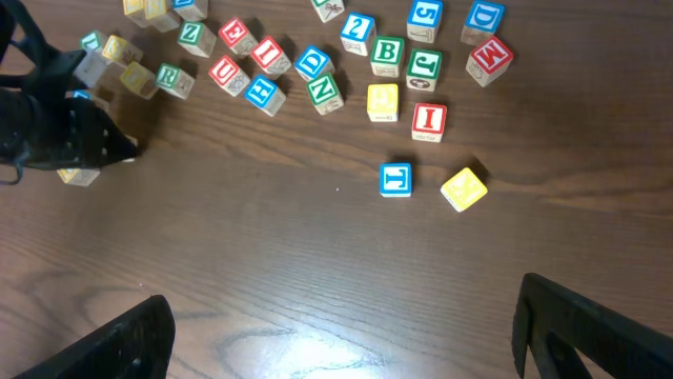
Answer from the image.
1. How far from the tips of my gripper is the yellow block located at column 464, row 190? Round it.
around 26 cm
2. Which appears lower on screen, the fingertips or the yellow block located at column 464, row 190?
the fingertips
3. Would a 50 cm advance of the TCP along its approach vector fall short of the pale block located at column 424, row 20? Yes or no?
no
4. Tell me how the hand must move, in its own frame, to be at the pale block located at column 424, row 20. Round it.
9 cm right / 8 cm up / 32 cm forward
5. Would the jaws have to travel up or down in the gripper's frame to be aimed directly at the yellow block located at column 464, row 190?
down
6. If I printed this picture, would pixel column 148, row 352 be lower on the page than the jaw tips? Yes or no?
yes
